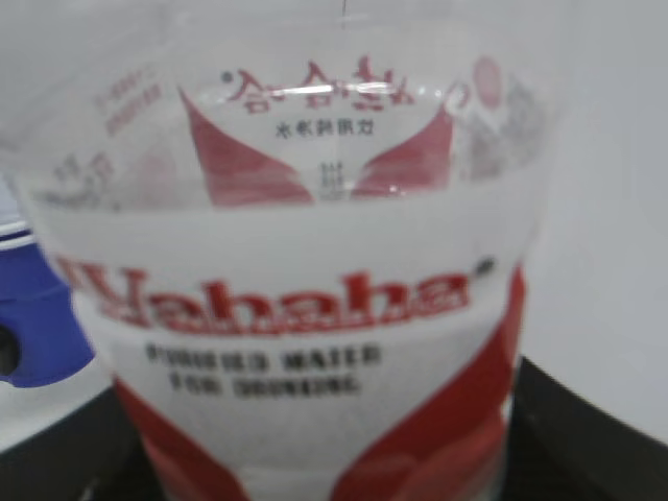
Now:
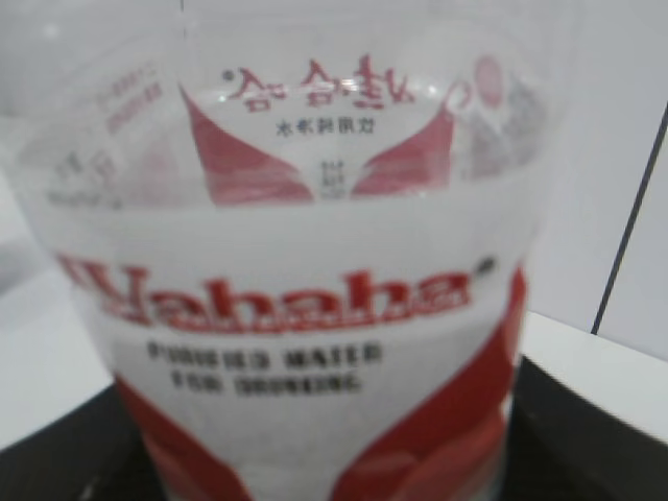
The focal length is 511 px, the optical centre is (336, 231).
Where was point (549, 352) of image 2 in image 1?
out of view
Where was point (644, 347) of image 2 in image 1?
out of view
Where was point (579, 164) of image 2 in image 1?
out of view
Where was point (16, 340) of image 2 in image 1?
hidden
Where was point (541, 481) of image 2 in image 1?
on the gripper
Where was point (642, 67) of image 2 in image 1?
out of view
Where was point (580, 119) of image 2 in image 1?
out of view
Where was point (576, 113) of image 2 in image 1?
out of view
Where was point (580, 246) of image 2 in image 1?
out of view
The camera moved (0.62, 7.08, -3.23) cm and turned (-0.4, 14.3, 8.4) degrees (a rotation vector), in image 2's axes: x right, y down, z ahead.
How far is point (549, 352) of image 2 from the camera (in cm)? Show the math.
In image 1: out of view, so can't triangulate
Depth by eye ≈ 33.7 cm
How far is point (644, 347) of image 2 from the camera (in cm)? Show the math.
In image 1: out of view, so can't triangulate
Depth by eye ≈ 33.6 cm
